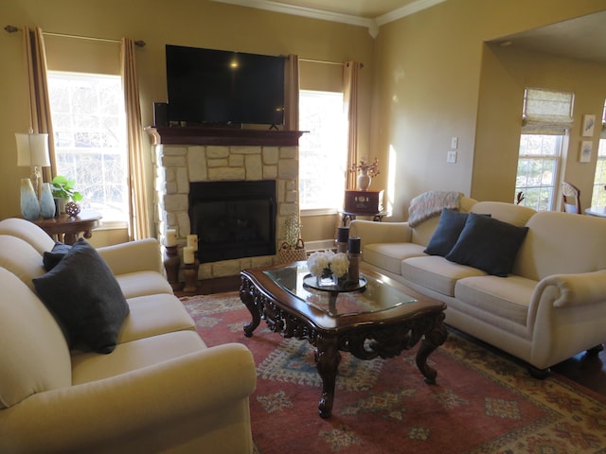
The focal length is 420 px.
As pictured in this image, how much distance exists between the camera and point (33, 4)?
148 inches

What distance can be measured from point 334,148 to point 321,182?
18.3 inches

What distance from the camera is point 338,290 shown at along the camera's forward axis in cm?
242

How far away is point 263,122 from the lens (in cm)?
456

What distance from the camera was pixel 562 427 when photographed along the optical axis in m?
2.01

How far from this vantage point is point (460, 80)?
4223 millimetres

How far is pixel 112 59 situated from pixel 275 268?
2817 millimetres

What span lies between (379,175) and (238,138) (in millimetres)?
2087

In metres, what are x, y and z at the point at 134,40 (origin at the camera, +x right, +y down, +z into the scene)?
(-1.67, -1.86, 4.14)

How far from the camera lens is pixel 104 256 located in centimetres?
276

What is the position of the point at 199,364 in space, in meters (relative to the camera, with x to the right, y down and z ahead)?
(-0.34, 0.45, 1.36)

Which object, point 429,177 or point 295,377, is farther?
point 429,177

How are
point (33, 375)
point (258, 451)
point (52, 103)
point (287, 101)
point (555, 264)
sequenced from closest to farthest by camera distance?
point (33, 375) < point (258, 451) < point (555, 264) < point (52, 103) < point (287, 101)

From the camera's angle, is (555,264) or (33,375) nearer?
(33,375)

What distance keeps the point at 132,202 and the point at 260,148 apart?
4.71 ft

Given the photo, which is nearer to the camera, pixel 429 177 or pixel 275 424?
pixel 275 424

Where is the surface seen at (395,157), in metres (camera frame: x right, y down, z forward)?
(1.16, -0.87, 5.21)

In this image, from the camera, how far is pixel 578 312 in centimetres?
238

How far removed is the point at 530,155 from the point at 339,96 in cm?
240

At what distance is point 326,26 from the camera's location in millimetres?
5035

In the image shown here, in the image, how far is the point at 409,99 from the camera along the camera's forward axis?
4898 millimetres

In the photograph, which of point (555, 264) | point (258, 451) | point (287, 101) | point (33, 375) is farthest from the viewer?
point (287, 101)

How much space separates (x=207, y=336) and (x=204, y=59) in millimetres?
2802
